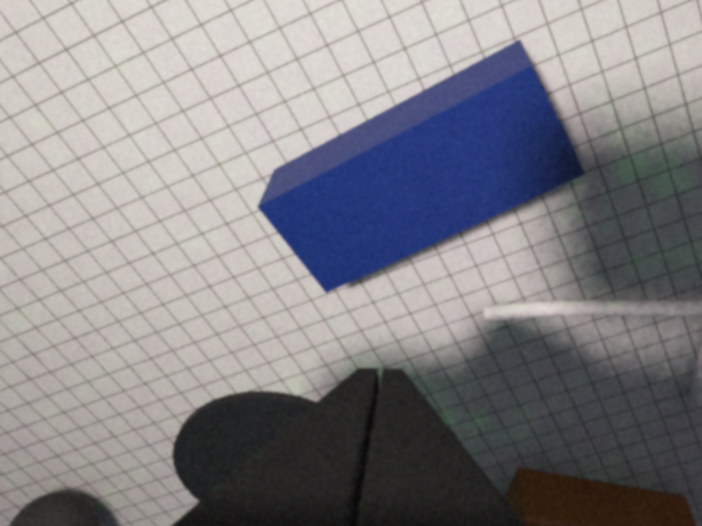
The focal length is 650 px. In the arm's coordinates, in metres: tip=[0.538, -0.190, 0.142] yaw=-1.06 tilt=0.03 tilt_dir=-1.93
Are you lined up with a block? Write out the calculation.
Block: pixel (421, 169)
Going straight down, the gripper lands at: (402, 153)
Error right in the picture ≈ 0.005 m
Error up in the picture ≈ -0.005 m
Picture right, in the arm's axes = (cos(yaw), sin(yaw)) = (cos(-1.06), sin(-1.06)) = (0.489, -0.872)
Picture up, in the arm's axes = (-sin(yaw), cos(yaw)) = (0.872, 0.489)
Move = error right · picture right + error up · picture up = 0.005 · (0.489, -0.872) + (-0.005) · (0.872, 0.489) = (-0.002, -0.007) m
New position = tip + move = (0.538, -0.190) + (-0.002, -0.007) = (0.536, -0.197) m
Distance to move = √((-0.002)² + (-0.007)²) = 0.007 m
Lined up (within 0.02 m)? 0.007 < 0.02, so yes
